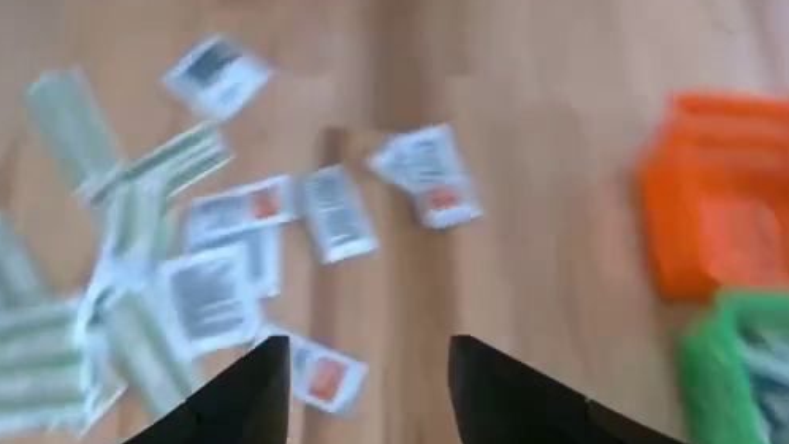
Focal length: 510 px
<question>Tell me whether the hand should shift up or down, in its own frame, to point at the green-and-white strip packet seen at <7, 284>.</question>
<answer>Down</answer>
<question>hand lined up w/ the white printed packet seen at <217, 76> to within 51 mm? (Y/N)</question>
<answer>N</answer>
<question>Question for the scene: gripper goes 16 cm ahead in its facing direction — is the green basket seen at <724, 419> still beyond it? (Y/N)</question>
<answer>N</answer>
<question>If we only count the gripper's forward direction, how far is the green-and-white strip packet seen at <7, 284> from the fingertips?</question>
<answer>Approx. 17.2 cm</answer>
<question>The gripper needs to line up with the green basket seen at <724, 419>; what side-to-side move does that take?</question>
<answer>Right 18.3 cm</answer>
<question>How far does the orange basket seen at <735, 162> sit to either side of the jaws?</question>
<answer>Right 24.8 cm</answer>
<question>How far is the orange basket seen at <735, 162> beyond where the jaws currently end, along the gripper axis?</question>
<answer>Approx. 22.8 cm</answer>
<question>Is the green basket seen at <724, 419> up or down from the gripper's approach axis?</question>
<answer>Down</answer>
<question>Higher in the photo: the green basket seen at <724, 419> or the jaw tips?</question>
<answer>The jaw tips</answer>
